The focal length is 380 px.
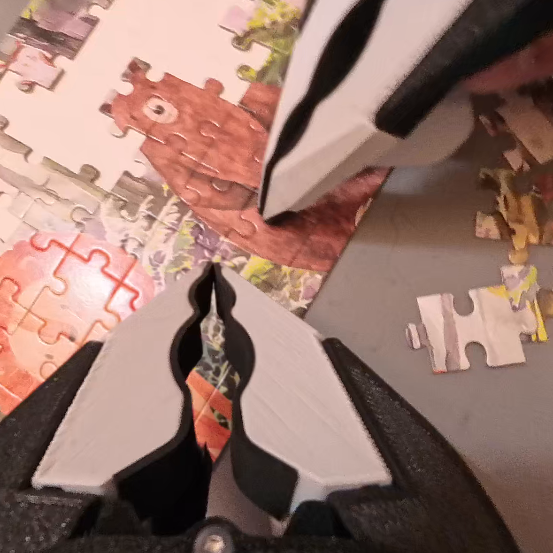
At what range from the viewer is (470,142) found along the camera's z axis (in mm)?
188

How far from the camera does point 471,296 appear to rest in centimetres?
16.9

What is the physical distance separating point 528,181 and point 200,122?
14.8cm

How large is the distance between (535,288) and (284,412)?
0.463 feet

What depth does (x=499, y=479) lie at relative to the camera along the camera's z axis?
6.02 inches

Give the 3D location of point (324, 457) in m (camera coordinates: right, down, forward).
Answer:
(0.008, 0.033, 0.068)

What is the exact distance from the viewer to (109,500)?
0.055 meters

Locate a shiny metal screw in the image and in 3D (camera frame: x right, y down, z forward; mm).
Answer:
(212, 548), at (-9, 38, 49)

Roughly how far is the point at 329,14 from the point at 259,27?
0.082 m

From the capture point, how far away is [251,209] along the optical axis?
17.7 centimetres

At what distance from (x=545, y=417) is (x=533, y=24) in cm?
13.5

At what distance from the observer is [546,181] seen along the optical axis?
0.184 metres

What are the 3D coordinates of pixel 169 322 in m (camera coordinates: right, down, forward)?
(-0.030, 0.013, 0.097)

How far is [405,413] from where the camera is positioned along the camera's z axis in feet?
0.260

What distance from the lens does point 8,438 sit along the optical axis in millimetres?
61
